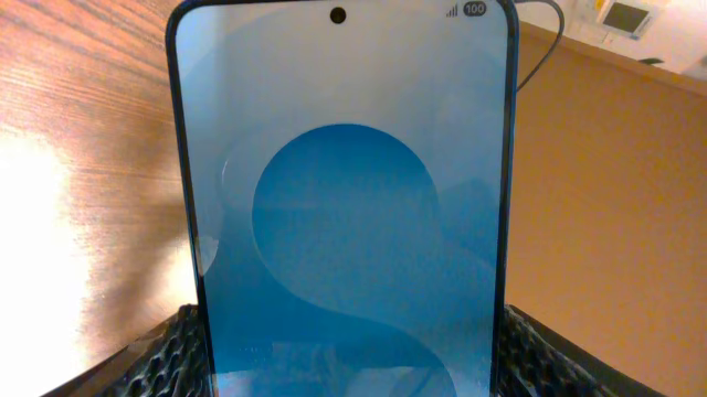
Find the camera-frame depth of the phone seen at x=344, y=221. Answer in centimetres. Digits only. 8.4
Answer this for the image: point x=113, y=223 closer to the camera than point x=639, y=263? Yep.
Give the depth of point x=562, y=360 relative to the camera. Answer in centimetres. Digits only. 6.5
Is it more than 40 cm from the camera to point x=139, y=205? Nope.
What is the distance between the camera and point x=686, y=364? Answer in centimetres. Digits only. 63.7
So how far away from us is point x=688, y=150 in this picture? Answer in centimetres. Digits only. 64.7
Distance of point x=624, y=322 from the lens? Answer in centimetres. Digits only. 67.2
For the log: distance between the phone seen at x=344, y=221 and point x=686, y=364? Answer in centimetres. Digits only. 86.4
